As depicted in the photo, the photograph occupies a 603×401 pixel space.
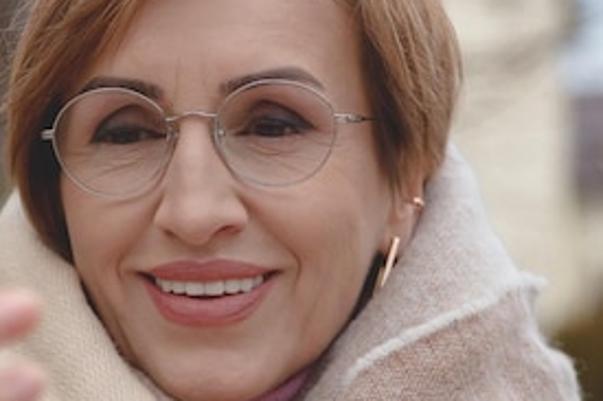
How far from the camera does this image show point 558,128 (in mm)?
26008

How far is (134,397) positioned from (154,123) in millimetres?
323

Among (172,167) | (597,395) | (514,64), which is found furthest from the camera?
(597,395)

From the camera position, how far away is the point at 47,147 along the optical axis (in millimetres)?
2015

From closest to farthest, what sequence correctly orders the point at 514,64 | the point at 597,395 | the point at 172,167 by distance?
the point at 172,167
the point at 514,64
the point at 597,395

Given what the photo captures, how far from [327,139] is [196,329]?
0.28 meters

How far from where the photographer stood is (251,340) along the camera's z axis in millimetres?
1889

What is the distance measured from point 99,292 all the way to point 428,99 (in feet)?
1.59

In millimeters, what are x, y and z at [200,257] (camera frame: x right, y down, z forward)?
(-118, 67, 1842)

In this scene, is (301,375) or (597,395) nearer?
(301,375)

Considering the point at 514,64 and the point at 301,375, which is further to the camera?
the point at 514,64

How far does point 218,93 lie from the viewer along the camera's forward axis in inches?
72.1

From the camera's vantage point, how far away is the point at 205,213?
1809 mm

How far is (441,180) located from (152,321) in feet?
1.59

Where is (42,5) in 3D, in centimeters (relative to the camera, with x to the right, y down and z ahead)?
(-33, -25, 197)

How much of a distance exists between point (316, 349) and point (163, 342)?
20 centimetres

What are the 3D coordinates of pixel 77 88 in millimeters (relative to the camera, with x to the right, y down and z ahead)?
(-274, -137, 1917)

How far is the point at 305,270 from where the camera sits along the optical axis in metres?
1.90

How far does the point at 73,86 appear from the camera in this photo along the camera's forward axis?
1.93 m

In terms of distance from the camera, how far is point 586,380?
13411 mm

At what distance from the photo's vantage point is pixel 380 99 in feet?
6.50

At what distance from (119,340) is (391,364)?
340 mm
